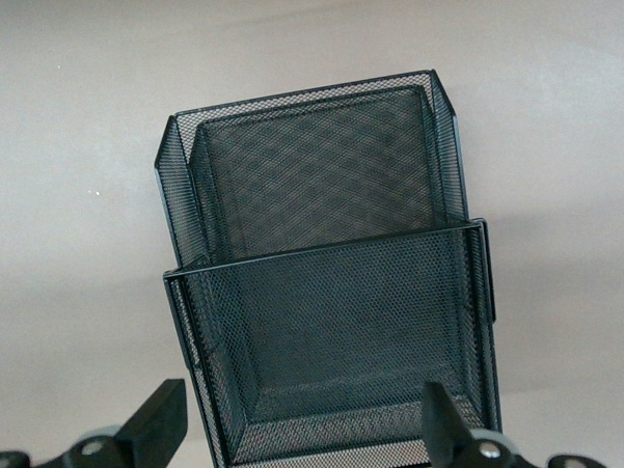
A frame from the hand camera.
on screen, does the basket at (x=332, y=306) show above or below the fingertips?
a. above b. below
a
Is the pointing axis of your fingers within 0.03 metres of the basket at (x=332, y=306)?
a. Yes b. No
b
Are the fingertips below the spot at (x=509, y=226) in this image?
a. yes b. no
a
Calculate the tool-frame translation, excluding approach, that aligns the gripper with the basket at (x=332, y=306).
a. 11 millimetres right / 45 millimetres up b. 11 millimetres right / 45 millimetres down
b
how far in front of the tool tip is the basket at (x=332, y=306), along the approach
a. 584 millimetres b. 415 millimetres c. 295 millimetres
c
